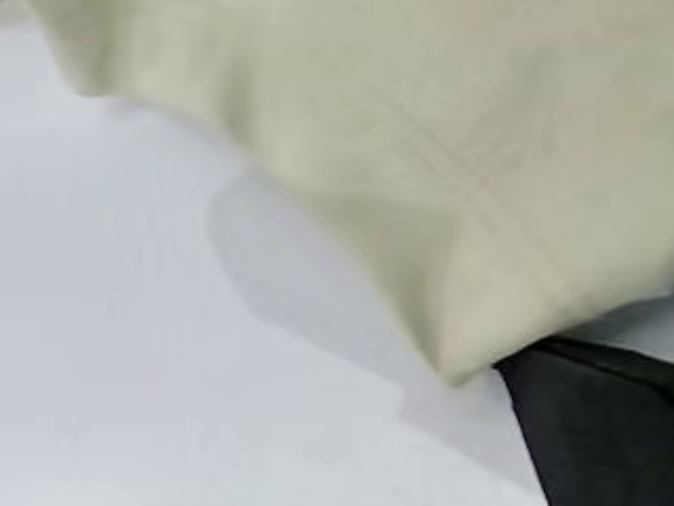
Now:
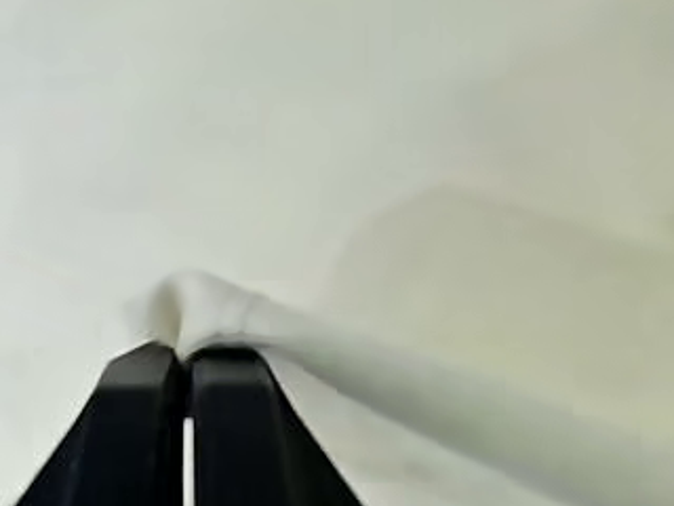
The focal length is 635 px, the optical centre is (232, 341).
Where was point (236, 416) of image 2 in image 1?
on the gripper
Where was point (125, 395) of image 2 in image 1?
on the gripper
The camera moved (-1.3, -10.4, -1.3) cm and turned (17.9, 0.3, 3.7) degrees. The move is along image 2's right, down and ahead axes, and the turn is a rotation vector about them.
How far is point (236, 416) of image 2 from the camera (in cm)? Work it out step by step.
Same point in image 1: it moves with the camera, so can't triangulate
Depth ≈ 7.3 cm
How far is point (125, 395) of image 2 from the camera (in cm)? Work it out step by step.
Same point in image 1: it moves with the camera, so can't triangulate
Depth ≈ 7.5 cm
